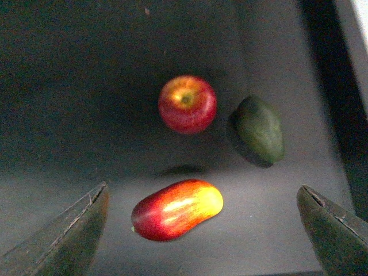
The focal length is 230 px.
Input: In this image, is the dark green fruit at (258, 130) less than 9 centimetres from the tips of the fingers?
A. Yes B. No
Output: B. No
